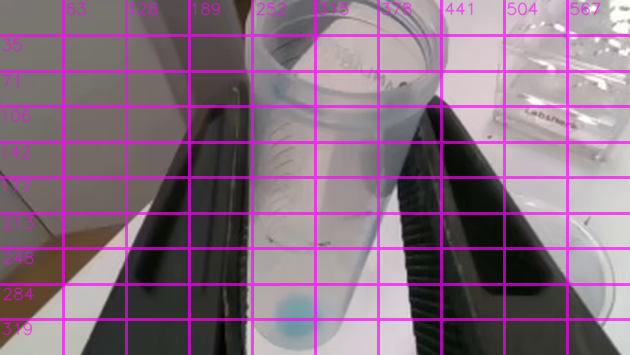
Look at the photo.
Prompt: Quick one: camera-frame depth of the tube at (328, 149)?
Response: 0.102 meters

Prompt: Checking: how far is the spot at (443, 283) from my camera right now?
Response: 0.089 meters

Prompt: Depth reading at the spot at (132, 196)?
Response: 1.261 meters

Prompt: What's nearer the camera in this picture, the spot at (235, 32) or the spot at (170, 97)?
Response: the spot at (170, 97)

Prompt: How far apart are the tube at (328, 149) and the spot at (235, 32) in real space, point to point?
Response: 1.253 meters

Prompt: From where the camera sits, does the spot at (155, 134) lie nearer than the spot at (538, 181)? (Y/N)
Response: N

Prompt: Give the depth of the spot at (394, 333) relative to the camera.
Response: 0.367 meters

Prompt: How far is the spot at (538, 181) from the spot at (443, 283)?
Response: 0.356 meters

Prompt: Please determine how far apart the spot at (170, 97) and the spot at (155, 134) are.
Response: 0.102 meters

